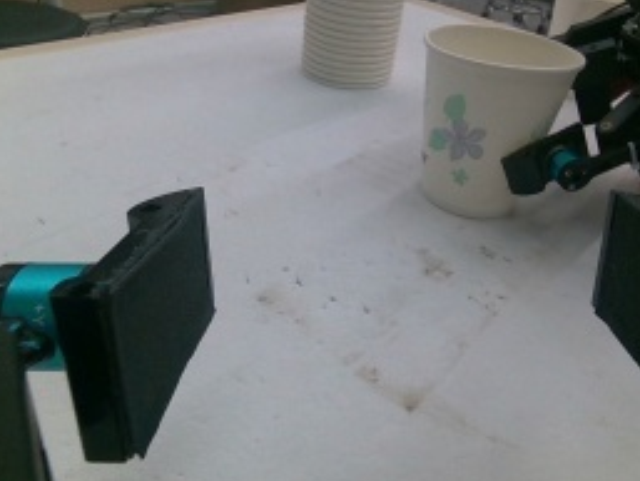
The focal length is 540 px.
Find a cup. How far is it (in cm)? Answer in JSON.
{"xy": [501, 71], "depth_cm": 23.4}
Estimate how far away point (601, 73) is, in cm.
29.2
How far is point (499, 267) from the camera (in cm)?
24.8
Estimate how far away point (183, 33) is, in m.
0.46
